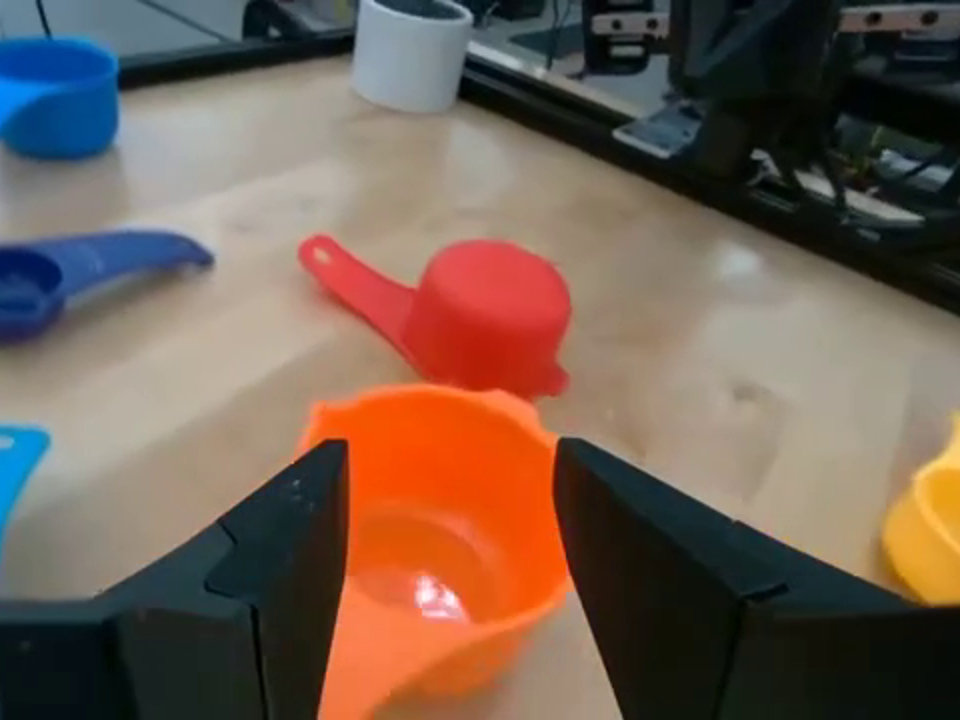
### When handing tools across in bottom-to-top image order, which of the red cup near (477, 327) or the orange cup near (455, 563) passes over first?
the orange cup

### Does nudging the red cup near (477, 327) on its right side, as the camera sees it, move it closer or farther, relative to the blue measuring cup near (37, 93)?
closer

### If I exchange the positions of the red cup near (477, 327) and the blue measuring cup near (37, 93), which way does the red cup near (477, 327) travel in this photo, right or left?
left

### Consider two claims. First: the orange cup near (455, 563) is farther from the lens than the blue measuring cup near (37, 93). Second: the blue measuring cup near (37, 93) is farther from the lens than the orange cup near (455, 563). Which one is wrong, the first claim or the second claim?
the first claim

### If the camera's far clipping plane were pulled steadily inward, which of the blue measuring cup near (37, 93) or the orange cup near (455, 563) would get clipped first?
the blue measuring cup

